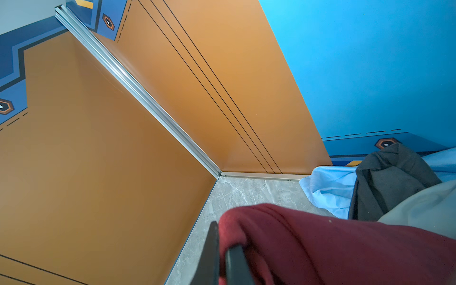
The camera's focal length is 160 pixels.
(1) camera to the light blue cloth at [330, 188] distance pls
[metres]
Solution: 0.473
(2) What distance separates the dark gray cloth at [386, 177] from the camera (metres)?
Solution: 0.316
